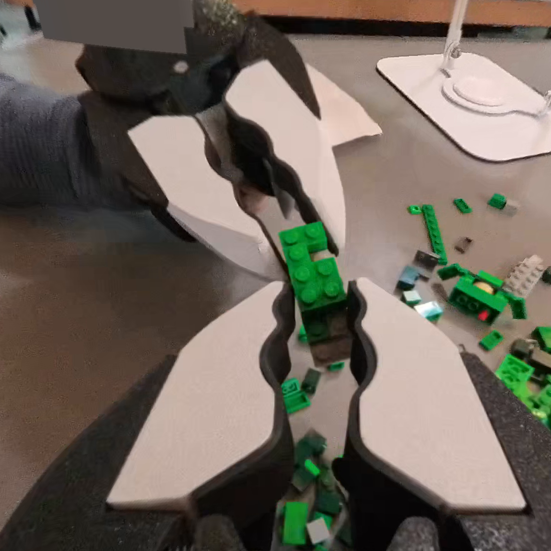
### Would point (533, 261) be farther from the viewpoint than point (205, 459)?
yes

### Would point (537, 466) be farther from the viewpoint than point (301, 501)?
no

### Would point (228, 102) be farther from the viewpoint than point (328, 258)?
yes

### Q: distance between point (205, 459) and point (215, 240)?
0.10 m

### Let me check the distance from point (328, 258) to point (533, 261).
0.22 m

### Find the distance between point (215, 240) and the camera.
0.15 m

